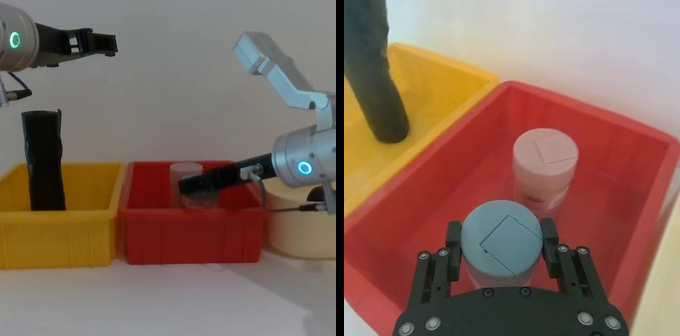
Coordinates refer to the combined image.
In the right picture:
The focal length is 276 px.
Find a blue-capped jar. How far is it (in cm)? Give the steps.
Pixel: (501, 238)
Edge pixels: (461, 242), (542, 242)
Apparent size = 542 - 461 = 81 px
Physical size: about 4.5 cm
Distance from the camera = focal length * physical size / apparent size = 276 * 4.5 / 81 = 15.3 cm
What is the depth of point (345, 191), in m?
0.331
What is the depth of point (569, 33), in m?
0.309
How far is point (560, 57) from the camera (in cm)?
33.4
